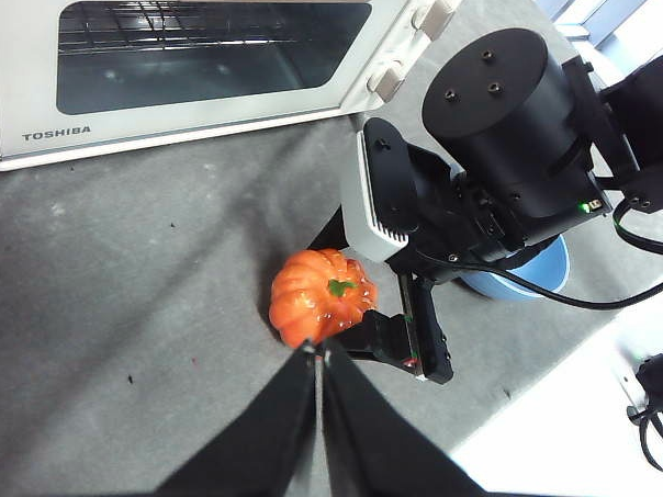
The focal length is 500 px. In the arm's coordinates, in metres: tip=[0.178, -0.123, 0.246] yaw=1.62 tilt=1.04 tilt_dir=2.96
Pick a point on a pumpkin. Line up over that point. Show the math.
Pumpkin: pixel (323, 295)
Spot straight below the gripper: (181, 489)
Error right in the image ≈ 0.071 m
Error up in the image ≈ 0.119 m
Image right, in the arm's axes = (cos(yaw), sin(yaw)) = (cos(1.62), sin(1.62)) = (-0.049, 0.999)
Image up, in the arm's axes = (-sin(yaw), cos(yaw)) = (-0.999, -0.049)
Move = error right × image right + error up × image up = 0.071 × (-0.049, 0.999) + 0.119 × (-0.999, -0.049) = (-0.122, 0.065) m
New position = tip + move = (0.178, -0.123) + (-0.122, 0.065) = (0.056, -0.058) m
Length of the move = √((-0.122)² + 0.065²) = 0.138 m
Already lined up (within 0.02 m)? 0.138 ≥ 0.02, so no
